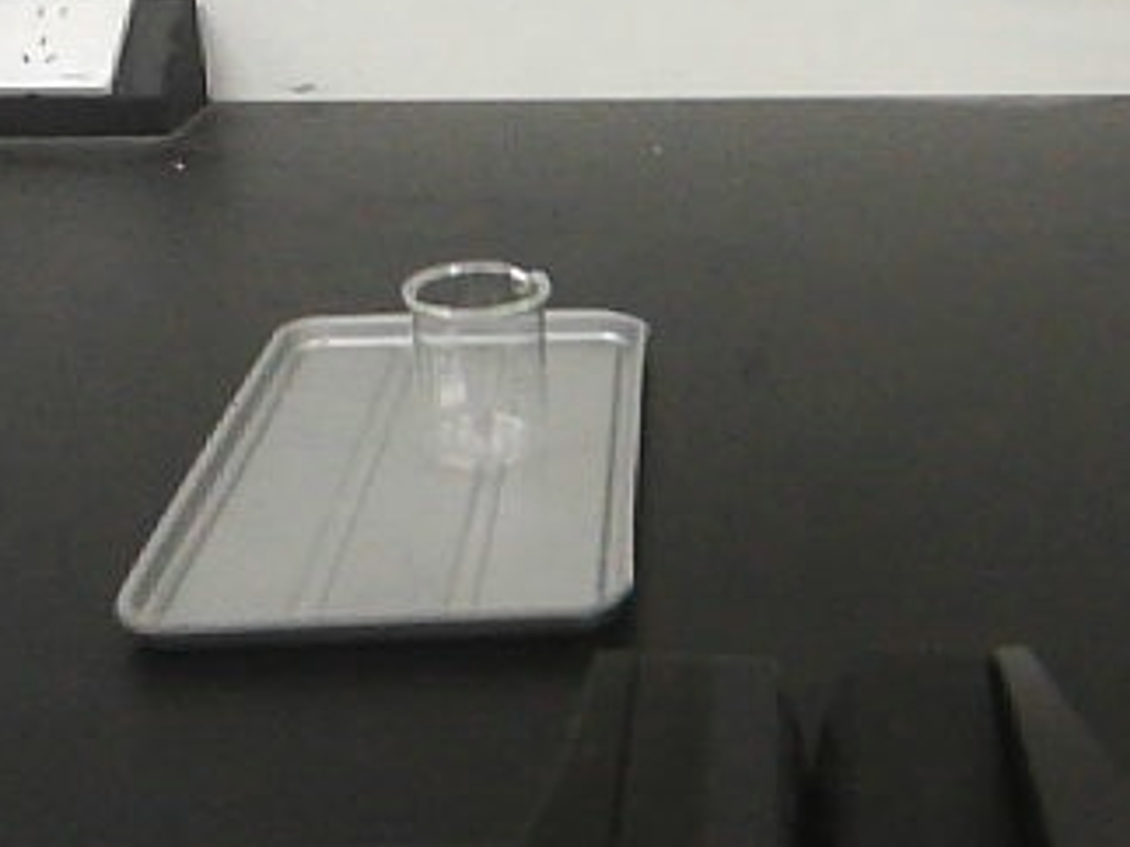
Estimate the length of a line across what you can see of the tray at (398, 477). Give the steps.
Physical size ≈ 14.6 cm
Edge pixels: (185, 481), (636, 473)
Size in the image = √((636 − 185)² + (481 − 473)²) = 451 px
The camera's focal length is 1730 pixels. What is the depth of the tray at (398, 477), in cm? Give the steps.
Depth = focal length × physical size / size in the image = 1730 × 14.6 / 451 = 56.0 cm
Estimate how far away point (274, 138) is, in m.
1.006
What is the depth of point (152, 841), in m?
0.421
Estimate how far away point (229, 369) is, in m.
0.687
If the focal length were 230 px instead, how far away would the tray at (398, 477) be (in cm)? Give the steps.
Depth = focal length × physical size / size in the image = 230 × 14.6 / 451 = 7.4 cm
